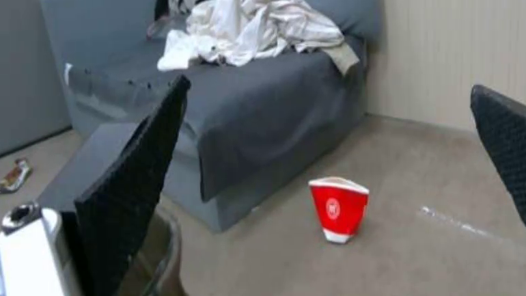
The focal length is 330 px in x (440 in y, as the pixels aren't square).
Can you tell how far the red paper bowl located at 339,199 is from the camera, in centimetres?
79 cm or so.
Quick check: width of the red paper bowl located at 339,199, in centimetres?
About 13 cm.
